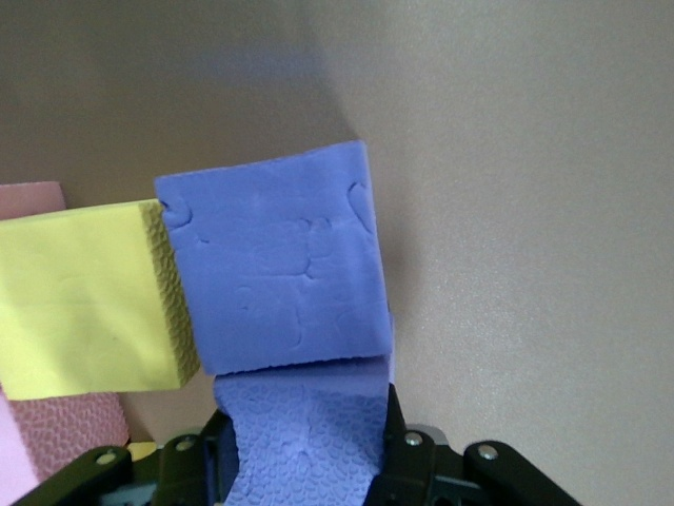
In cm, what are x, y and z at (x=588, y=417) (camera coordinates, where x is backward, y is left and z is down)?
(-18.3, -11.3, 7.4)

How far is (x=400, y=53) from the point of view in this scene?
15.8 cm

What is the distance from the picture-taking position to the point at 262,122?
0.167 meters

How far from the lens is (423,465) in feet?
0.335

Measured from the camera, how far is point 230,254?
115mm

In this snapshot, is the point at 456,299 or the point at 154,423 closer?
the point at 456,299

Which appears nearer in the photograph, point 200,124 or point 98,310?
point 98,310

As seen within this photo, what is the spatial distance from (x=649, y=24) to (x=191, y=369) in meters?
0.204

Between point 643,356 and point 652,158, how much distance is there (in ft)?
0.277

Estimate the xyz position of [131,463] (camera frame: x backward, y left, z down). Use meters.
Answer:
(-0.107, 0.055, 0.055)

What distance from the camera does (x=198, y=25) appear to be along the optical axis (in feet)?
0.527

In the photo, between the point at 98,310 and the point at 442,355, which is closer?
the point at 98,310

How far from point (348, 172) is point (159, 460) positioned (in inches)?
3.78

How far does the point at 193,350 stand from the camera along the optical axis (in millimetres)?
133

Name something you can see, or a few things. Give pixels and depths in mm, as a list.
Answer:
- purple block (301, 448): 124 mm

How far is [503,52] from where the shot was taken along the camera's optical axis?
155 mm

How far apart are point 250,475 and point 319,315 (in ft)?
0.186

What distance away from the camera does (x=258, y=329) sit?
11.8cm
